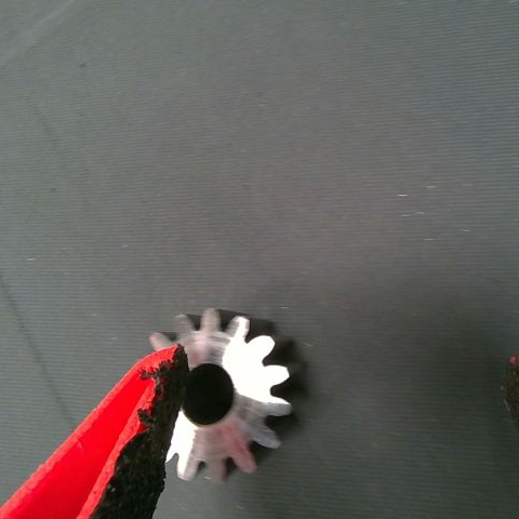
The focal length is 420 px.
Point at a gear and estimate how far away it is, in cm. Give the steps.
Position in the image: (217, 426)
Edge pixels: (226, 460), (236, 317)
Size in pixels = sqrt((236 - 226)**2 + (460 - 317)**2) = 143 px
Physical size ~ 3.4 cm
Distance = focal length * physical size / size in pixels = 420 * 3.4 / 143 = 10.0 cm
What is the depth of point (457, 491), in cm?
11.0
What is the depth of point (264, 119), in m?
0.137
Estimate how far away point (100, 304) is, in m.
0.136
